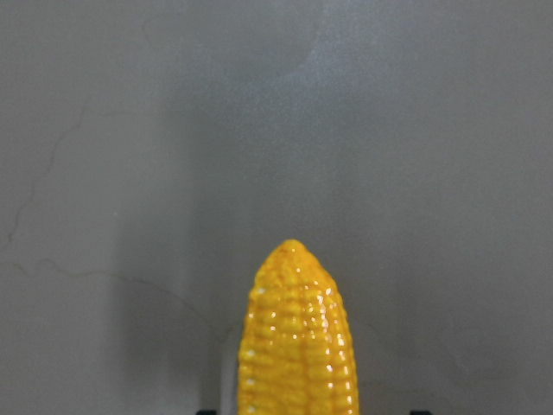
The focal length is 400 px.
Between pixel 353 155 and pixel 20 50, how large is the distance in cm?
15.5

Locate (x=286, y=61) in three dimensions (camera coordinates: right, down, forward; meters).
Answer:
(0.004, -0.065, 0.181)

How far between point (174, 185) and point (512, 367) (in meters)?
0.161

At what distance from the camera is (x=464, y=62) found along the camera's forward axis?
0.184 m

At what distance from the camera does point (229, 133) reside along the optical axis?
0.175m

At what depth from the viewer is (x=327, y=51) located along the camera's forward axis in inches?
7.17

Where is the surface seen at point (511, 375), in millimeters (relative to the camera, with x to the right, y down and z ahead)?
(97, 71, 165)

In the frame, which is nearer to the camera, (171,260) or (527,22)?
(171,260)

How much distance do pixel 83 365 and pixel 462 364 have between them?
0.507 ft

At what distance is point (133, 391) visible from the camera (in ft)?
0.521

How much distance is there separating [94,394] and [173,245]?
0.216 feet

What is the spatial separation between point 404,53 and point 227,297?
0.445ft

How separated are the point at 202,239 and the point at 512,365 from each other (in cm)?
14.0

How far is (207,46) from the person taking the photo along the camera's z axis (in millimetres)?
180

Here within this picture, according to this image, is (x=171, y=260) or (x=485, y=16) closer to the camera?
(x=171, y=260)

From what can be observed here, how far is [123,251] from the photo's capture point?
0.166 meters

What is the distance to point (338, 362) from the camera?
0.127m

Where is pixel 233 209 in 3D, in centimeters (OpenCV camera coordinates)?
(-1.8, 0.2, 17.0)

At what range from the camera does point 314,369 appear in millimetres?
125

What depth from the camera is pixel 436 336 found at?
0.166 metres
